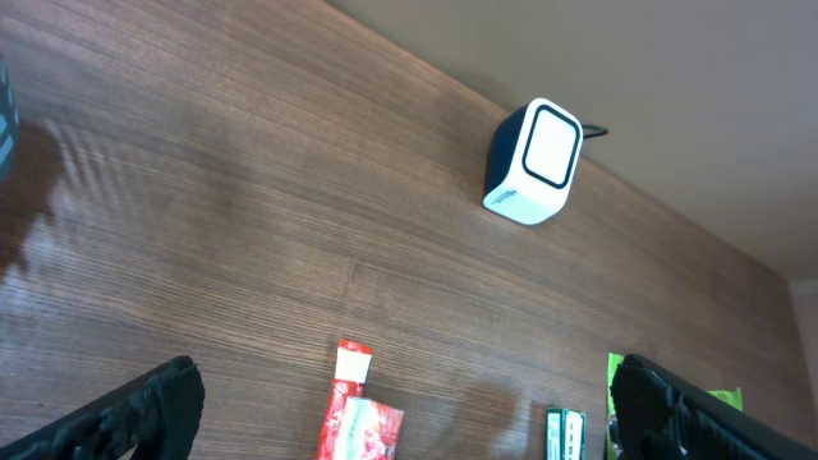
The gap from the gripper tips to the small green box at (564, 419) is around 0.431 m.
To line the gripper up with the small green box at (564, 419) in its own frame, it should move 0.169 m right and 0.312 m down.
